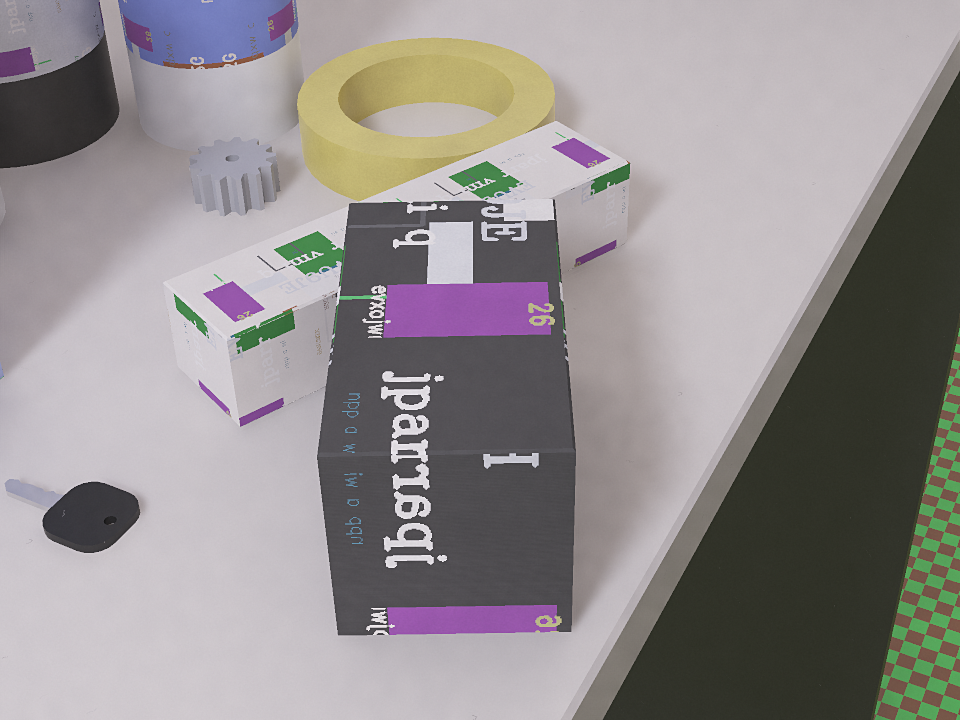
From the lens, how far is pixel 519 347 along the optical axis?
1.361ft

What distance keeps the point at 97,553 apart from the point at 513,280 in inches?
6.00

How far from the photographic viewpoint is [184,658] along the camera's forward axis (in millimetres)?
418

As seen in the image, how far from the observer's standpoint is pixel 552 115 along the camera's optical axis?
2.058 ft

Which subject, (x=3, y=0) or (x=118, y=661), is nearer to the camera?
(x=118, y=661)

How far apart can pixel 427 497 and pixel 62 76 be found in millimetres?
330

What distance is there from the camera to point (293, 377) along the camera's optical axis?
50.2cm

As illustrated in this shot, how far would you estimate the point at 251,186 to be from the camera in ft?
1.975

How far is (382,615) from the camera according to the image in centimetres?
41.7

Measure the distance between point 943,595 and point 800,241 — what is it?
3.692ft

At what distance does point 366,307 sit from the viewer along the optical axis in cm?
43.2

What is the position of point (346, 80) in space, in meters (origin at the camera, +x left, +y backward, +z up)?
(0.059, -0.647, 0.123)

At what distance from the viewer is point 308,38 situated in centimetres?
73.6

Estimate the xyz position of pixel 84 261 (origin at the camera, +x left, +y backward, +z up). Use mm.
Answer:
(156, -581, 39)

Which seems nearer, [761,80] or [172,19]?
[172,19]

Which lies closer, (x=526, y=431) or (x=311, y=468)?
(x=526, y=431)

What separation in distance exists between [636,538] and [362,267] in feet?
0.387
